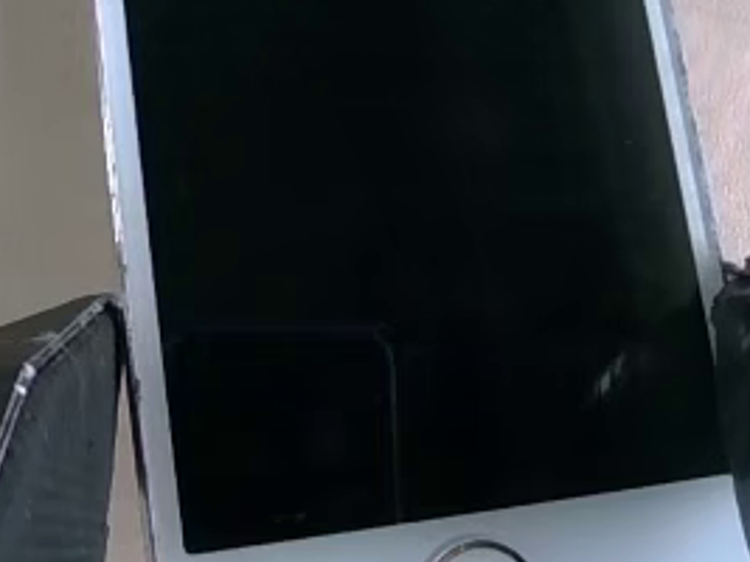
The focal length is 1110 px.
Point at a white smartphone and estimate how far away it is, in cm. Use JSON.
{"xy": [405, 181], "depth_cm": 10.1}
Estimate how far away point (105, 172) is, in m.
0.12
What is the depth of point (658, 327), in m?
0.10
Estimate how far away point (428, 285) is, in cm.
9.9
